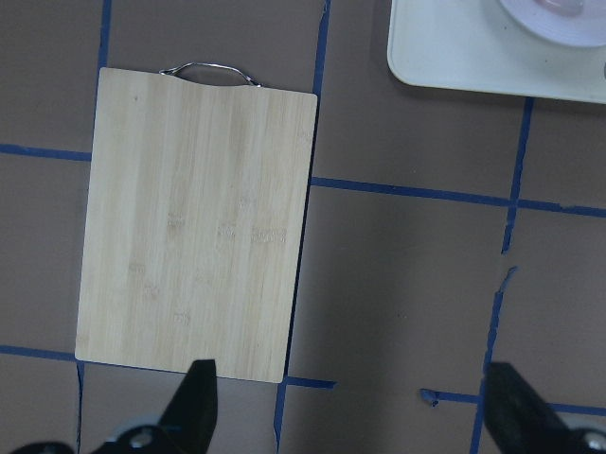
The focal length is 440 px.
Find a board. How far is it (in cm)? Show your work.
Location: (201, 165)
Endpoints: (176, 371), (208, 86)
Span in the image = √((208 − 176)² + (371 − 86)²) = 287 px
Physical span ≈ 33.2 cm
Depth = focal length × physical span ÷ span in the image = 440 × 33.2 ÷ 287 = 50.9 cm
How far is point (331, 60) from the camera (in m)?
0.494
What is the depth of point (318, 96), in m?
0.498
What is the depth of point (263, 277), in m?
0.510
